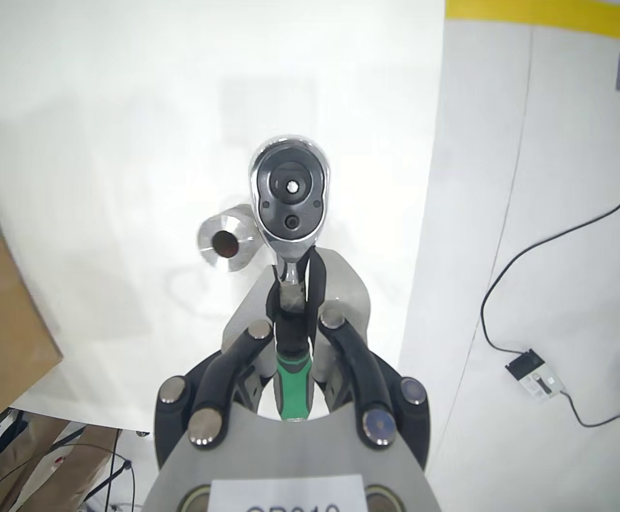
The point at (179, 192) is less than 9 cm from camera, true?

No

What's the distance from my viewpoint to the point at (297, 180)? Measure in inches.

That's 3.5 in.

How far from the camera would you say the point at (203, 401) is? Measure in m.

Approximately 0.062 m.

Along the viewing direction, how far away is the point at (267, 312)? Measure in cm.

Its depth is about 9.8 cm.

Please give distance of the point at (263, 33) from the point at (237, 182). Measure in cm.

I'd say 10.1 cm.

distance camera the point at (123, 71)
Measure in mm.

Close to 158 mm.

